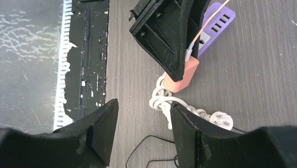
- the pink plug at <187, 75> lateral position vs fingertips (m; count left as positive): -0.059
- the purple socket strip at <214, 29> left-right offset relative to the gripper (m; positive means left): -0.129
- fingers to the pink plug at <187, 75> forward along the gripper's pointing direction (m): 0.061
- the purple socket strip at <214, 29> distance from viewpoint (m): 0.279
